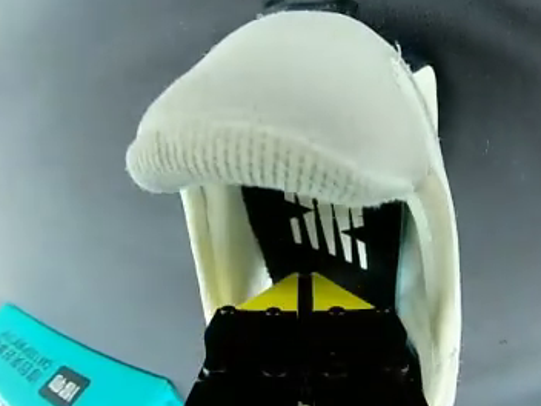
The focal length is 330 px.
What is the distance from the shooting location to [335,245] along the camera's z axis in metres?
0.132

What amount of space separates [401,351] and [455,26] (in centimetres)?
13.3

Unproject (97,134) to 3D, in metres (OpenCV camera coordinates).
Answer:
(-0.117, -0.041, 0.193)

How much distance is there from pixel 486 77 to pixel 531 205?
0.074 meters

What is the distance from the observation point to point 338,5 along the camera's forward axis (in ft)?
0.409

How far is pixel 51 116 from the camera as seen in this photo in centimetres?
20.4

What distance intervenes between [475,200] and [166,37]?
0.607 ft

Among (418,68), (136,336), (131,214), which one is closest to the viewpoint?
(418,68)

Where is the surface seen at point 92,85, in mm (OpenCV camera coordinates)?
(-119, -71, 181)

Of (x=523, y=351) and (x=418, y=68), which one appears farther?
(x=523, y=351)

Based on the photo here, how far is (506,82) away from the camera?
0.114 metres

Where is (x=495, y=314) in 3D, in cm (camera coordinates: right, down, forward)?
(13.8, 7.8, 16.2)

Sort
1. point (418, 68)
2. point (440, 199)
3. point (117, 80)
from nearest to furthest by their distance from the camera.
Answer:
point (440, 199) < point (418, 68) < point (117, 80)

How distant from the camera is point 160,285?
0.227 metres

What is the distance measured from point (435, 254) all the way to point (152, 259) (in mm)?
196

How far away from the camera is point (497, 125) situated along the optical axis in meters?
0.124

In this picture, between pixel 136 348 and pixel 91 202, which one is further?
pixel 136 348

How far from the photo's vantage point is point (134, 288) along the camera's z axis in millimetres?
239

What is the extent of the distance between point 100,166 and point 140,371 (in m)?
0.228

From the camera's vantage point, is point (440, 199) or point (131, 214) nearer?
point (440, 199)

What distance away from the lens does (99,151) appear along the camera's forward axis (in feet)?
0.650

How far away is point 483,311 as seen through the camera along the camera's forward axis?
164 millimetres

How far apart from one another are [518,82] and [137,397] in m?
0.386
